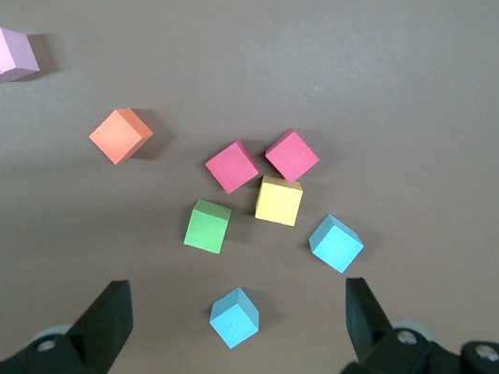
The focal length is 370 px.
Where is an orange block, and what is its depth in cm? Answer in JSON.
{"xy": [124, 132], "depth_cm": 55.3}
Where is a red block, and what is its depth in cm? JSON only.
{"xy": [233, 167], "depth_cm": 56.1}
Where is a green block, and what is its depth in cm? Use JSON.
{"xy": [209, 217], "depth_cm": 57.6}
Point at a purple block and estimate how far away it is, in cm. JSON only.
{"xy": [2, 55], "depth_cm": 54.3}
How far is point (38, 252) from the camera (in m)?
0.645
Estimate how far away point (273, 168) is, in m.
0.624
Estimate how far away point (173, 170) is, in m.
0.626
